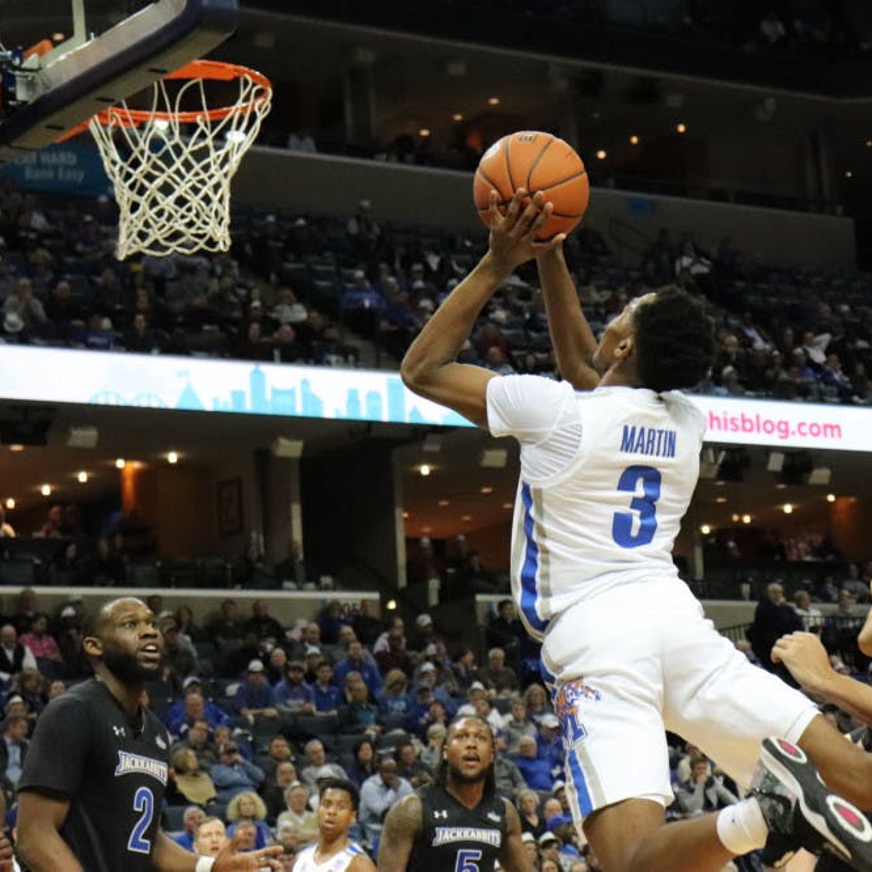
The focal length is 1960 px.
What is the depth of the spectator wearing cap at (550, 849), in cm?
1322.7
